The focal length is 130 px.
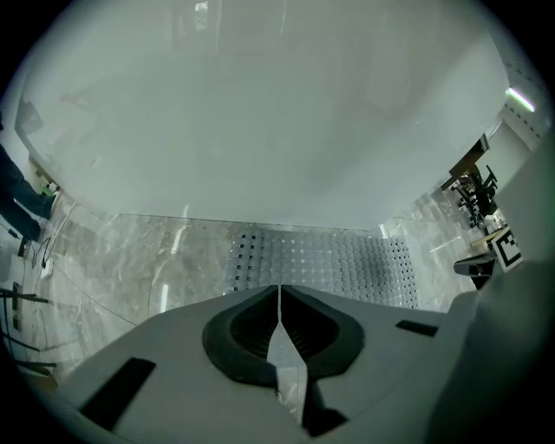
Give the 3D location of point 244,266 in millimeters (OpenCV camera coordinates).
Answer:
(-85, 116, 318)

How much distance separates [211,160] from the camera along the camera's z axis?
18.9cm

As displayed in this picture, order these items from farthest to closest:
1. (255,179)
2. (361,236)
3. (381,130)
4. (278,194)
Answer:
(361,236) → (278,194) → (255,179) → (381,130)

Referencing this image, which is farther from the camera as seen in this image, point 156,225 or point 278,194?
point 156,225

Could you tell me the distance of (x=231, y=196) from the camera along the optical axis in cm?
27.2

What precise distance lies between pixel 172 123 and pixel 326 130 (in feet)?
0.71

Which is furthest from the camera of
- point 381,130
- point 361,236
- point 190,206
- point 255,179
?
point 361,236

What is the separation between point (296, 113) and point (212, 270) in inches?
14.24

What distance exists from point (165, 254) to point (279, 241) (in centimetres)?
33.2

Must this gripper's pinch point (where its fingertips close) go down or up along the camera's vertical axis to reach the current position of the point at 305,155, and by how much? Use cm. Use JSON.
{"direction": "up", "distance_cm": 15.5}

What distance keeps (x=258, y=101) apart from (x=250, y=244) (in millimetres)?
308

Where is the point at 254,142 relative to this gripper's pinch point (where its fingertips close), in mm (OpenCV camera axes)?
(-42, -166, 60)

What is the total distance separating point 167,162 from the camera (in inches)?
7.04

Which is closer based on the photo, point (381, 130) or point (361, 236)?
point (381, 130)

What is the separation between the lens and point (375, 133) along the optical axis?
0.14 m

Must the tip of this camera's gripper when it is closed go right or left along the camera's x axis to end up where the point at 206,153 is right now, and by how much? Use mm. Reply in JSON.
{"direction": "left", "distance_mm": 119}

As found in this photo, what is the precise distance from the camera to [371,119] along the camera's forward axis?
0.13 m

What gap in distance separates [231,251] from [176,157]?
249 millimetres

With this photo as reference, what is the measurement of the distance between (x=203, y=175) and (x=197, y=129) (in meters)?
0.09

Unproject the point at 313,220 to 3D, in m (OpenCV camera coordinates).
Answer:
(0.100, -0.001, 0.367)

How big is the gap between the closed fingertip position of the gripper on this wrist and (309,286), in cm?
24.3

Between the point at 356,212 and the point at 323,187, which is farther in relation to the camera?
the point at 356,212

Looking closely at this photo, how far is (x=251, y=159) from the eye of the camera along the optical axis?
0.19 m

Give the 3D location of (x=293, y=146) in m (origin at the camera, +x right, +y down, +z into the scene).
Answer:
(0.022, -0.109, 0.177)

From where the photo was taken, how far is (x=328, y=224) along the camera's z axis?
1.256 feet

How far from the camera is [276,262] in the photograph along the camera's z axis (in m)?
0.33

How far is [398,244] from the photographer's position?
16.05 inches
